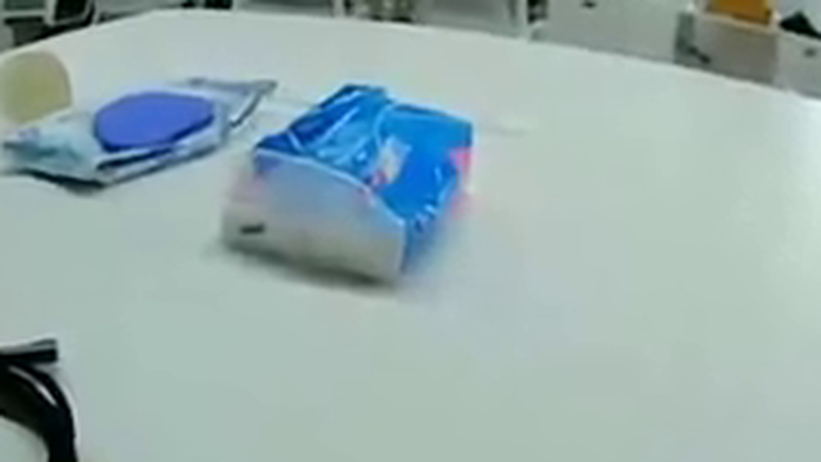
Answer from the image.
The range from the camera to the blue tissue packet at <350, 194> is 12.1 in.
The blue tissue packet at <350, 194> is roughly 4.3 in across.
